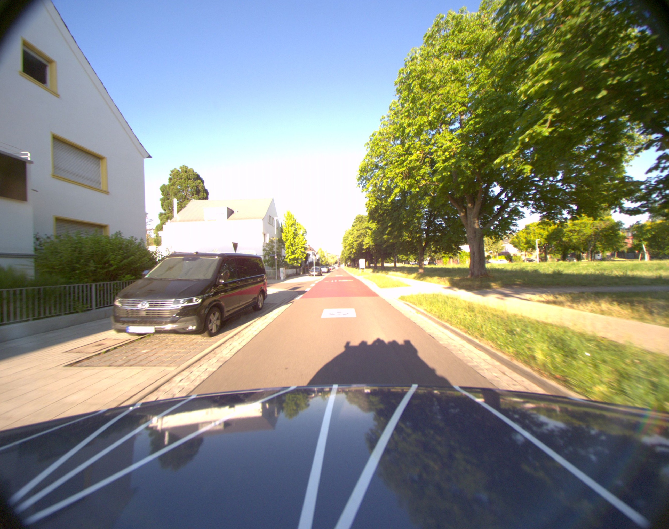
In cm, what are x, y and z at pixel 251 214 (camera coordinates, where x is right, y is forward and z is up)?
(-1134, 3151, 702)

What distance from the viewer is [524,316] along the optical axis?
6.90m

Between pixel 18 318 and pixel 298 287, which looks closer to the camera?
pixel 18 318

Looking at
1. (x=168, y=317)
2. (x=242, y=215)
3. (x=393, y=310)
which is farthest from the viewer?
(x=242, y=215)

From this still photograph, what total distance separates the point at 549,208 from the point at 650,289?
582 cm

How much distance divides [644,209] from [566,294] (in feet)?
12.3

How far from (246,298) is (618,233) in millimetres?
55143

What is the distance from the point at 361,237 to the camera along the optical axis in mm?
43155

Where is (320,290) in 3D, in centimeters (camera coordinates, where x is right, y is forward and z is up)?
(-96, 1504, -149)

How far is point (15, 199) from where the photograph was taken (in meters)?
6.44

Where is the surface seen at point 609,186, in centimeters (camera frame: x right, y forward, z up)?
(1413, 1215, 418)

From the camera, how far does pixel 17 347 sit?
5.04 m

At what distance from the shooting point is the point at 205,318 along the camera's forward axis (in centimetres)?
510

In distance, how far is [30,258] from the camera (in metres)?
6.84

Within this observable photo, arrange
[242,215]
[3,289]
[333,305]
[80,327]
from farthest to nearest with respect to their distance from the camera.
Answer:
1. [242,215]
2. [333,305]
3. [80,327]
4. [3,289]

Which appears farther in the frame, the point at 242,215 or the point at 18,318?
the point at 242,215

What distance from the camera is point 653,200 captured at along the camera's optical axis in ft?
23.9

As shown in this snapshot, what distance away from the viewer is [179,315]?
4518mm

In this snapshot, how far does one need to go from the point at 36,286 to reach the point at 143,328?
395cm

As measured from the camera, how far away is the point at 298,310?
8.60 metres

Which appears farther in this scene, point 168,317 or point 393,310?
point 393,310

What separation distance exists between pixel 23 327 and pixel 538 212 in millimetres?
23802

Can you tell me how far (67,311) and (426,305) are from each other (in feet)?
35.1
